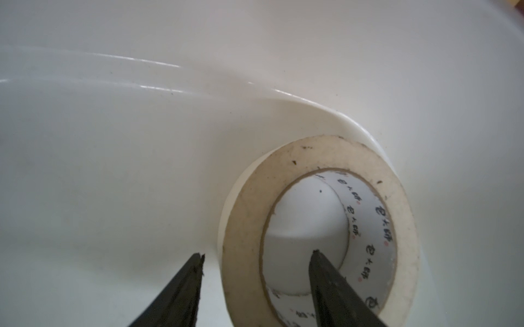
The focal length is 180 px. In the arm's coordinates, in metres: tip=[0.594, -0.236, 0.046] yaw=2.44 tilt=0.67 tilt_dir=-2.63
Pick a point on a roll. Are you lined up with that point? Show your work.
Roll: pixel (379, 267)
Going straight down, the gripper lands at: (260, 264)
Gap right in the image ≈ 0.068 m
Gap up in the image ≈ -0.005 m
Image right, in the arm's axes = (cos(yaw), sin(yaw)) = (cos(2.44), sin(2.44)) = (-0.764, 0.645)
Image up, in the arm's axes = (-sin(yaw), cos(yaw)) = (-0.645, -0.764)
Move = gap right × image right + gap up × image up = 0.068 × (-0.764, 0.645) + (-0.005) × (-0.645, -0.764) = (-0.049, 0.048) m
Goal = tip + move = (0.594, -0.236) + (-0.049, 0.048) = (0.545, -0.188) m
Length of the move = √((-0.049)² + 0.048²) = 0.069 m
Lined up (within 0.02 m)? 0.069 ≥ 0.02, so no
